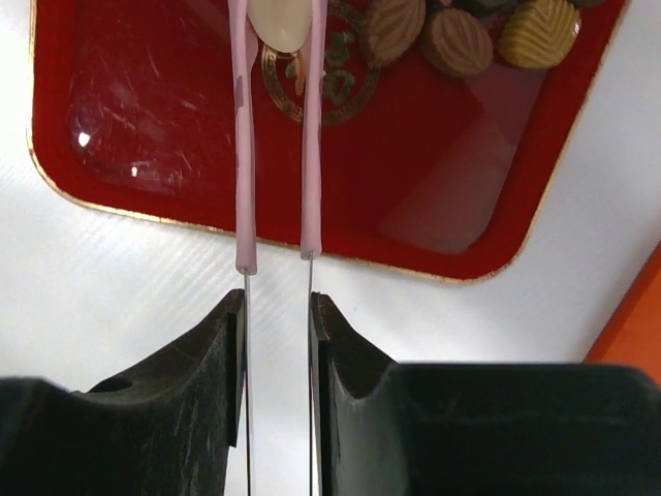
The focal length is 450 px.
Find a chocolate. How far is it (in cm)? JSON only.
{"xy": [398, 25], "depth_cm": 19.0}
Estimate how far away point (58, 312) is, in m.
0.25
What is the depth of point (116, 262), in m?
0.24
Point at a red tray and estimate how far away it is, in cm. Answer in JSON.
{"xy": [443, 145], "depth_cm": 22.4}
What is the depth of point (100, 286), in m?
0.24
